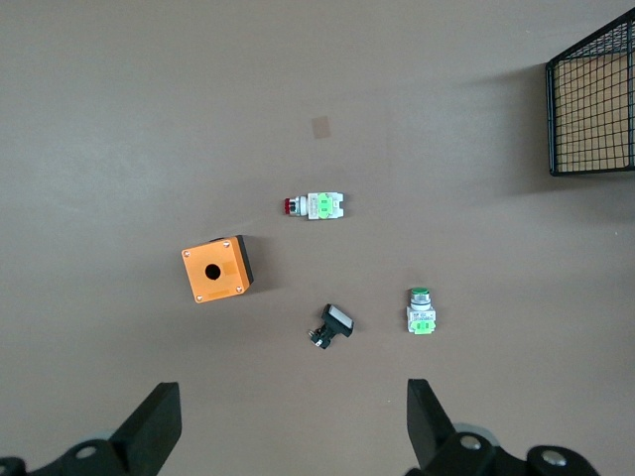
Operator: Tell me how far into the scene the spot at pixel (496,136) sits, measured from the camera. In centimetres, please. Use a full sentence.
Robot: The spot at pixel (496,136) is at a depth of 54.1 cm.
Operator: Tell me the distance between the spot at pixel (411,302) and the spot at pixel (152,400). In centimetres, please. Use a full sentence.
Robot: A straight line from the spot at pixel (411,302) to the spot at pixel (152,400) would be 47.5 cm long.
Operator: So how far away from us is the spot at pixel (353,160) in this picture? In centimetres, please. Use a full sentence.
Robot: The z-distance from the camera to the spot at pixel (353,160) is 55.4 cm.
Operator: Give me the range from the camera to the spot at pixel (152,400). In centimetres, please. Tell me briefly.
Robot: The spot at pixel (152,400) sits 13.3 cm from the camera.
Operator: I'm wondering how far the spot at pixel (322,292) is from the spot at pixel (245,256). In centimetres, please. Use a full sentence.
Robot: In the real scene, the spot at pixel (245,256) and the spot at pixel (322,292) are separated by 12.8 cm, point to point.
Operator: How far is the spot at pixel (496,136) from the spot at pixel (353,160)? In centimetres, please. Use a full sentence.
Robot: Measured in 3D, the distance from the spot at pixel (496,136) to the spot at pixel (353,160) is 20.4 cm.
